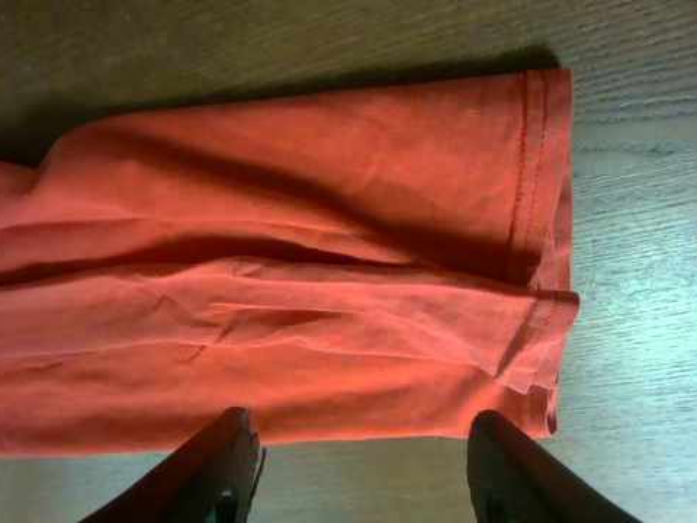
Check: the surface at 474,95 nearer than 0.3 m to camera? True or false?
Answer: True.
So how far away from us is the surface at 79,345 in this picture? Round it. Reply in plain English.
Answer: The photo places the surface at 79,345 at a depth of 0.26 m.
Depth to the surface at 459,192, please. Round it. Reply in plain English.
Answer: The surface at 459,192 lies at roughly 0.18 m from the camera.
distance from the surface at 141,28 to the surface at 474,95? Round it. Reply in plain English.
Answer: The surface at 474,95 lies at a distance from the surface at 141,28 of about 0.13 m.
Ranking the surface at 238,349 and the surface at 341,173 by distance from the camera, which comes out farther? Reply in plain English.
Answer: Measured from the camera, the farther of the surface at 238,349 and the surface at 341,173 is the surface at 238,349.
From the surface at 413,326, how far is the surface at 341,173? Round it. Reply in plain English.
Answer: The surface at 413,326 and the surface at 341,173 are 0.07 m apart.
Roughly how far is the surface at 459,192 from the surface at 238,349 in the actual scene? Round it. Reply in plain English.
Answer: The distance of the surface at 459,192 from the surface at 238,349 is about 0.14 m.
